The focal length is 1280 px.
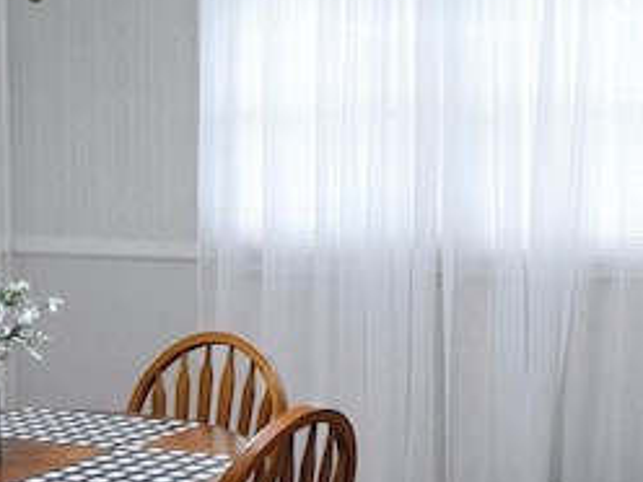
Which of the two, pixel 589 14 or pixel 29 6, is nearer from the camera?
pixel 589 14

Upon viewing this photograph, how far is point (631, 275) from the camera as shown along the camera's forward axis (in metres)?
3.58

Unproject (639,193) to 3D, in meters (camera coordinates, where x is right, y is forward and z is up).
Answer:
(0.90, 3.57, 0.14)

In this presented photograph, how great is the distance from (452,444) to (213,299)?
3.05ft

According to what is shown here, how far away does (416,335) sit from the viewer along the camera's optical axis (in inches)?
151

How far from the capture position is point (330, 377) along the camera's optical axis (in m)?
3.98

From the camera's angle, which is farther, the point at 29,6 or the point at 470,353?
the point at 29,6

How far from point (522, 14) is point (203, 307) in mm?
1411

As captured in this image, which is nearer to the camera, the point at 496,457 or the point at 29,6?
the point at 496,457

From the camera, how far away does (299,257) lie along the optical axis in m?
4.03

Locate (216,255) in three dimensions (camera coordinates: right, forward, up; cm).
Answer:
(-34, 417, -5)

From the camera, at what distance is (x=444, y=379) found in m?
3.85

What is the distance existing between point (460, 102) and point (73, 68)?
4.81 feet

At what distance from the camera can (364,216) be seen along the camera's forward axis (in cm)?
392

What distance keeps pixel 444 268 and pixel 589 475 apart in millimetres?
745

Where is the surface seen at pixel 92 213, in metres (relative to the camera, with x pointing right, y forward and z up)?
(-0.79, 4.50, 0.09)

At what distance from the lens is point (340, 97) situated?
3944 mm

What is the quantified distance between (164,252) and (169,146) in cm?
36

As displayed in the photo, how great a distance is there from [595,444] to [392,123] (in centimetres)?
113

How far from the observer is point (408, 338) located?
3860 mm

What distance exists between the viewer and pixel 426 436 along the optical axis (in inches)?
152
